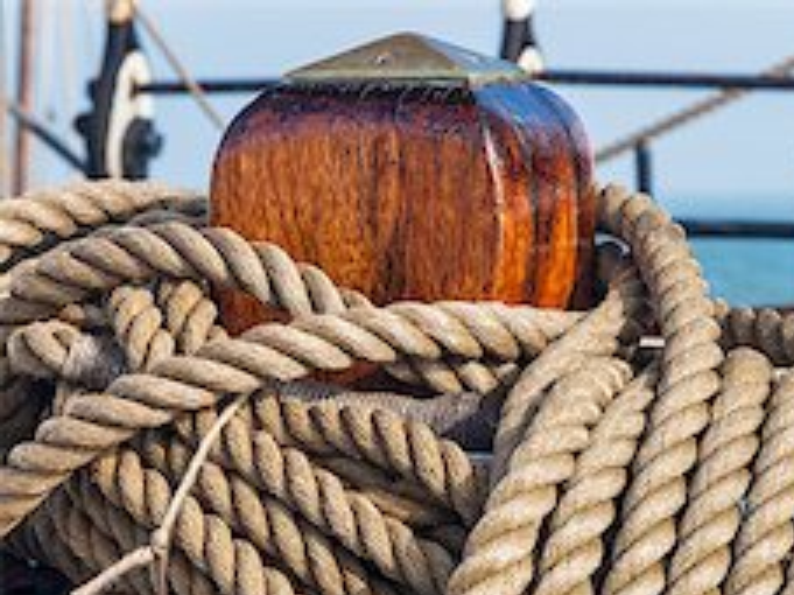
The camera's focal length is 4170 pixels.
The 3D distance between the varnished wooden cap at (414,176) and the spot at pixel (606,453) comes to 0.2 metres.
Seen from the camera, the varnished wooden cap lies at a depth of 2.0 metres.
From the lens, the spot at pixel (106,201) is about 2.1 metres away.
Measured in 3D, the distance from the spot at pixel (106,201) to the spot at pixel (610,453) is 0.4 metres.
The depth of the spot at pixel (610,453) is 1.9 metres.
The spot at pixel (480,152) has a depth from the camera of 2.0 metres.
